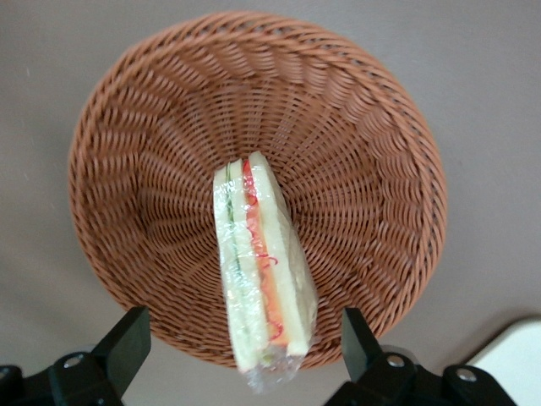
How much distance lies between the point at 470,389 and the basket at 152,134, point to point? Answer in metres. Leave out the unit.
0.272
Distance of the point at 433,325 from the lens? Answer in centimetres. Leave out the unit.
32.8
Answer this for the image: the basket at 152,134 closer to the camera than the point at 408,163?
No
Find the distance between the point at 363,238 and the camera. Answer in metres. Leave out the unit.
0.292
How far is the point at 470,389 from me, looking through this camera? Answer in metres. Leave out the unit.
0.089
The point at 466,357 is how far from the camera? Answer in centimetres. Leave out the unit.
33.7
